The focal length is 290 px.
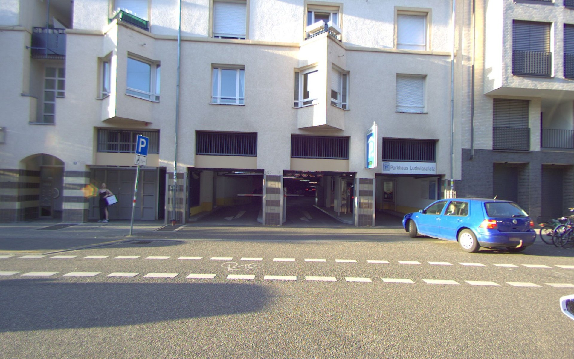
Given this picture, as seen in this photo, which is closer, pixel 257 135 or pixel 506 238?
pixel 506 238

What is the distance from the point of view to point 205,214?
578 inches

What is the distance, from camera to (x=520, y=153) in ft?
43.8

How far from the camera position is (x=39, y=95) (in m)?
13.1

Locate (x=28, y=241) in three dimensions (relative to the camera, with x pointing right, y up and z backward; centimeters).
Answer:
(-724, -159, -817)

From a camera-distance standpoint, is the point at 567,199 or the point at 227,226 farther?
the point at 567,199

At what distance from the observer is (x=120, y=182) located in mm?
13350

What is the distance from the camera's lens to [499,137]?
43.7 feet

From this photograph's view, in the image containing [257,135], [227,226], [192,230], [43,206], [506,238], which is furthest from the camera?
[43,206]

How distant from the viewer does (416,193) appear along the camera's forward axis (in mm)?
15812

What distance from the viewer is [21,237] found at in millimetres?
8610

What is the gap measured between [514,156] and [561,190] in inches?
124

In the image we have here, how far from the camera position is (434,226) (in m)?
9.18

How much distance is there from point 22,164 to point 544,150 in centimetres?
2249

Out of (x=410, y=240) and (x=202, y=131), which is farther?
(x=202, y=131)

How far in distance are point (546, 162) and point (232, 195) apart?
63.7ft

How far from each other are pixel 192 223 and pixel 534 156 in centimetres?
1540

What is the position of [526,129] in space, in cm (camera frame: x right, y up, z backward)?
(1079, 228, -1339)

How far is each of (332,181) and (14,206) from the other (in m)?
14.9

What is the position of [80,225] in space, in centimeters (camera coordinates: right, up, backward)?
(-789, -157, -1115)

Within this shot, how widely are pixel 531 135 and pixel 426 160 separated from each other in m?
4.89

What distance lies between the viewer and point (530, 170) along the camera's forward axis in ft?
43.7

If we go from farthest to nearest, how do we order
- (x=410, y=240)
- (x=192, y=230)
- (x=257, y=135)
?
1. (x=257, y=135)
2. (x=192, y=230)
3. (x=410, y=240)
